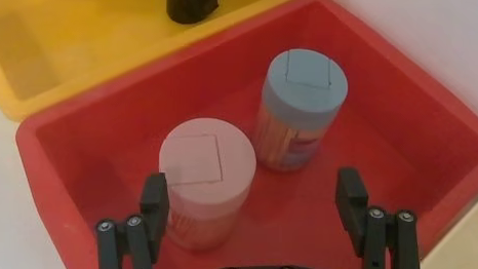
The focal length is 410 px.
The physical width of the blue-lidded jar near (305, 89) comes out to 4.3 centimeters.
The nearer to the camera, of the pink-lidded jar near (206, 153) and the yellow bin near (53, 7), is the pink-lidded jar.
